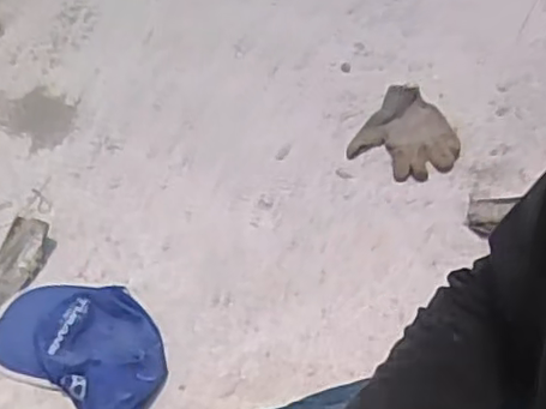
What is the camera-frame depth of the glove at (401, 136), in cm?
108.5
